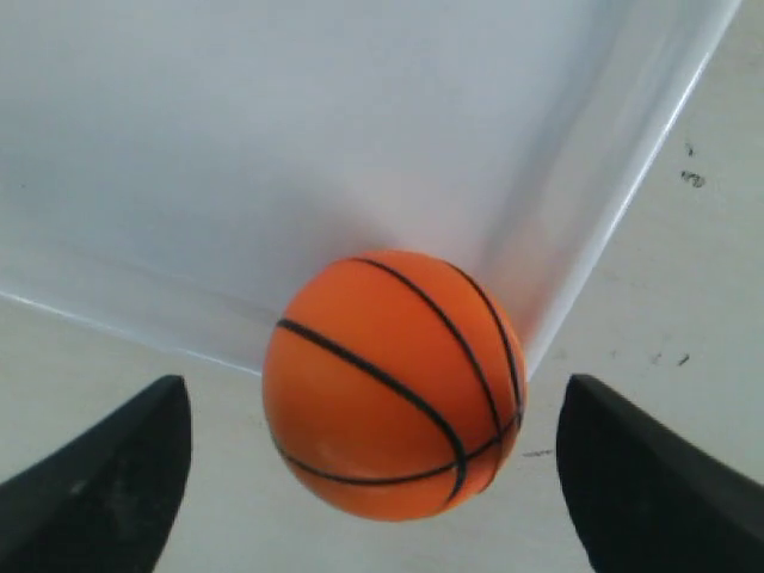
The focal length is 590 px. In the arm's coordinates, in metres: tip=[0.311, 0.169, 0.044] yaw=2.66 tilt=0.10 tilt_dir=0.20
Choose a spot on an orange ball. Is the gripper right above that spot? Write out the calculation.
Orange ball: at (393, 382)
Spot straight below the gripper: (377, 417)
Error right in the picture ≈ 0.003 m
Error up in the picture ≈ 0.013 m
Picture right, in the arm's axes = (cos(yaw), sin(yaw)) = (cos(2.66), sin(2.66)) = (-0.886, 0.463)
Picture up, in the arm's axes = (-sin(yaw), cos(yaw)) = (-0.463, -0.886)
Move = error right * picture right + error up * picture up = 0.003 * (-0.886, 0.463) + 0.013 * (-0.463, -0.886) = (-0.009, -0.010) m
Target = tip + move = (0.311, 0.169) + (-0.009, -0.010) = (0.302, 0.159) m
Distance to move = sqrt((-0.009)^2 + (-0.010)^2) = 0.013 m
Lined up (within 0.02 m)? 0.013 < 0.02, so yes
